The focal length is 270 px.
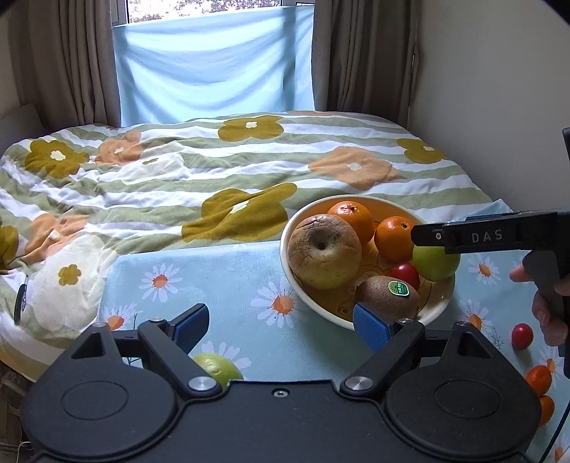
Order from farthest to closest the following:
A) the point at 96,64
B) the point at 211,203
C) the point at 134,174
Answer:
1. the point at 96,64
2. the point at 134,174
3. the point at 211,203

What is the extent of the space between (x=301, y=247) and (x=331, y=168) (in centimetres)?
62.3

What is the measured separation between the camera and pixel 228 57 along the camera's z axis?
115.6 centimetres

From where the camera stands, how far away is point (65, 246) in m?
0.553

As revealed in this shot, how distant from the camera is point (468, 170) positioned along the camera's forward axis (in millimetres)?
932

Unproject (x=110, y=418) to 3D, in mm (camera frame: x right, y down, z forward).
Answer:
(-39, 39, 41)

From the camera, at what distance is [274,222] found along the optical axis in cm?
62.0

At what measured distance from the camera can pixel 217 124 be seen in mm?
1034

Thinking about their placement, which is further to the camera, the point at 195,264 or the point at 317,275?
the point at 195,264

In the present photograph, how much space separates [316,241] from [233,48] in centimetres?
140.7

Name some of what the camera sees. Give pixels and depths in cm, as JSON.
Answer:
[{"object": "daisy-printed cloth", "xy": [221, 285], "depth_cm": 28.8}, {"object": "large brown pear", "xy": [324, 251], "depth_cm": 24.1}, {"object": "kiwi", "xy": [388, 297], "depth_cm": 22.6}, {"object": "red cherry tomato", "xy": [405, 274], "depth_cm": 25.9}]

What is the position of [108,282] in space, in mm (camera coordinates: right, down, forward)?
(-210, 44, 273)

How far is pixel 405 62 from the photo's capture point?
105.7 centimetres

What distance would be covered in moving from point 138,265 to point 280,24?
144.6 centimetres

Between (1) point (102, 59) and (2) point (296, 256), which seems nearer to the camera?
(2) point (296, 256)

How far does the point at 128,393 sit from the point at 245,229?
21.93 inches

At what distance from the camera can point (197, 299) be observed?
0.900 ft

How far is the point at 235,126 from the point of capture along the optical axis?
1007 mm
